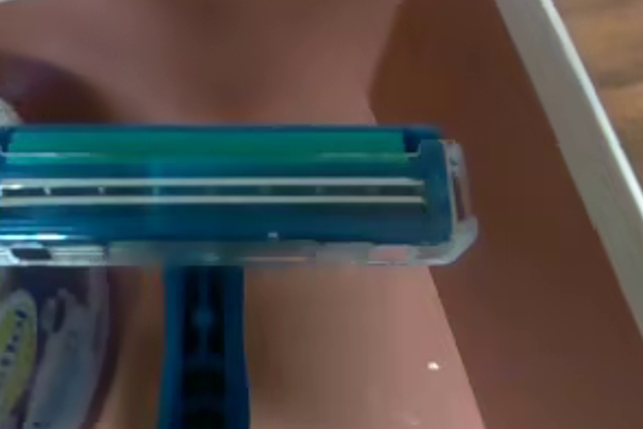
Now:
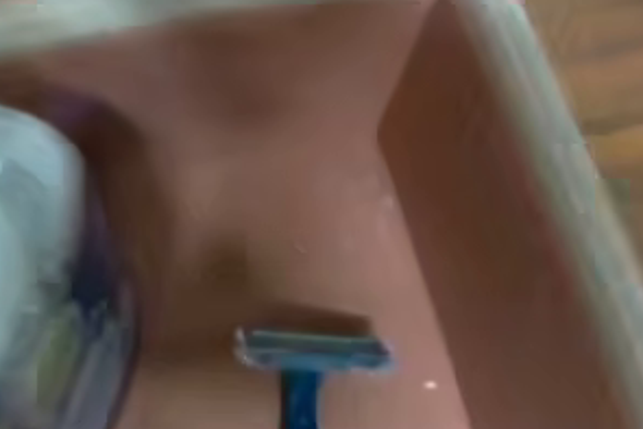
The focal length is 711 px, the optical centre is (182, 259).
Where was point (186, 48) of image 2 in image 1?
[150, 2]
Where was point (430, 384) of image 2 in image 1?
[434, 365]
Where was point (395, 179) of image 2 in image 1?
hidden
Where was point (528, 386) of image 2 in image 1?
[544, 367]
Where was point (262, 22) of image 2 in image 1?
out of view
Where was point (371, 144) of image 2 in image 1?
[364, 108]
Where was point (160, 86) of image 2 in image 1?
[125, 47]
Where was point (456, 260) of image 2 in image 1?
hidden
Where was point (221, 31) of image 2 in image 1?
out of view
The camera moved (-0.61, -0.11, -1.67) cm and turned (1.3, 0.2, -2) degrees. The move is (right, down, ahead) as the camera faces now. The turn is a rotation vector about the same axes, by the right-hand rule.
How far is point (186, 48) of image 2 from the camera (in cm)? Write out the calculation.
Same point in image 1: (150, 2)
Lens distortion: small
With the camera's turn undone = (150, 2) rotated by (-1.3, -0.2, 2) degrees = (156, 19)
Disparity in x = 156 - 186 = -30 px
Pixels from centre = 156 - 182 = -26 px
Depth = (focal length · move right - pixels from centre · move ahead) / disparity = (711 · (-0.61) - (-26) · (-1.67)) / (-30) = (-433.71 - 43.42) / (-30) = -477.13 / (-30) = 15.9 cm
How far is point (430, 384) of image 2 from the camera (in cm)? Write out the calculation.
Same point in image 1: (434, 365)
Lens distortion: small
With the camera's turn undone = (434, 365) rotated by (-1.3, -0.2, 2) degrees = (428, 390)
Disparity in y = 390 - 384 = 6 px, too small to triangulate
Estimated depth ≈ 20.3 cm
